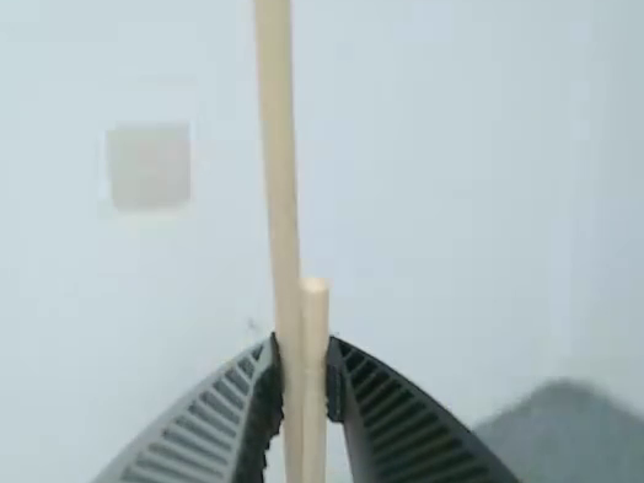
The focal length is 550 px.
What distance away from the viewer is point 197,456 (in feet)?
0.291

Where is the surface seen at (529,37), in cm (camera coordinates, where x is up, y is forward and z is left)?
(20.2, 55.6, -20.6)

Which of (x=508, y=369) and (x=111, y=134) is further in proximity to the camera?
(x=508, y=369)

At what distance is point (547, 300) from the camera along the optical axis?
0.684 metres

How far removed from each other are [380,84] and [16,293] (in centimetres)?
31.7

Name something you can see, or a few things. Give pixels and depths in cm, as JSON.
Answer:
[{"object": "wall", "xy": [495, 148], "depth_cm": 56.9}]

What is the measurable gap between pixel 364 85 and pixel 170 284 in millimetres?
225

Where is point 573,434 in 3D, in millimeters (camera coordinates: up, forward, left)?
(-220, 625, -287)

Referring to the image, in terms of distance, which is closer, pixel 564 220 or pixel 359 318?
pixel 359 318

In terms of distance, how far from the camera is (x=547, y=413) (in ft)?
2.174

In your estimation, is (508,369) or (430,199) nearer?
(430,199)

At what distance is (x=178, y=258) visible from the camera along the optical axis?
0.415 meters

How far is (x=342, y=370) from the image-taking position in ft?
0.373

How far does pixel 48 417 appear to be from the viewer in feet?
1.288

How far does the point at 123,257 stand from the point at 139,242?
0.049 ft

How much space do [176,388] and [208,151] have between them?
0.616ft

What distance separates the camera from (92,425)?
411 mm

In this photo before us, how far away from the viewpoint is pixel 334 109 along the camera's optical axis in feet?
1.494
